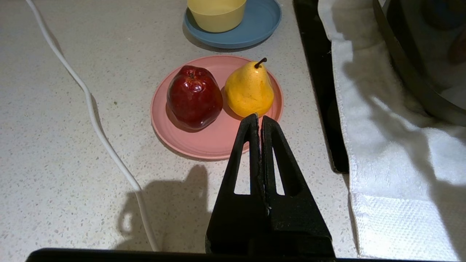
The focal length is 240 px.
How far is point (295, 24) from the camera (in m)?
0.489
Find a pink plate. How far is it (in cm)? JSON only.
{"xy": [206, 144], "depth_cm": 32.2}
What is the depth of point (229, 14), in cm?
43.1
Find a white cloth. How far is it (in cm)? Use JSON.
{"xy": [406, 147], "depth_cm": 31.0}
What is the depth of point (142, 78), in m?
0.400
